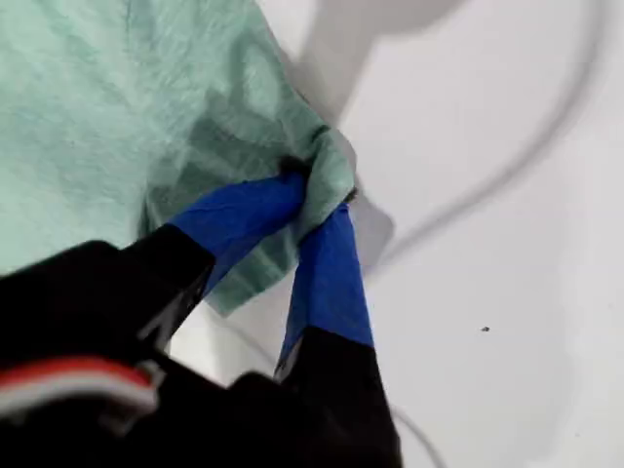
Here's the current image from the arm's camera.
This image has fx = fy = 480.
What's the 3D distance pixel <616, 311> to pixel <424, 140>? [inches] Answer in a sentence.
The straight-line distance between pixel <616, 311> and pixel <424, 140> is 4 inches.

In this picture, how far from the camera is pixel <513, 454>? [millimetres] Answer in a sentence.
The distance from the camera to pixel <513, 454> is 231 millimetres.

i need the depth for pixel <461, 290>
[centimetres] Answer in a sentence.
Pixel <461, 290> appears at a camera distance of 22 centimetres.

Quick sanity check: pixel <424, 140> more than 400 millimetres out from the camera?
No.

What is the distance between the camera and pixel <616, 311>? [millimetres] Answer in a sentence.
From where the picture was taken, pixel <616, 311> is about 197 millimetres away.

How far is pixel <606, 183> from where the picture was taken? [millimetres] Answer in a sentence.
From the viewpoint of this photo, pixel <606, 183> is 183 millimetres away.

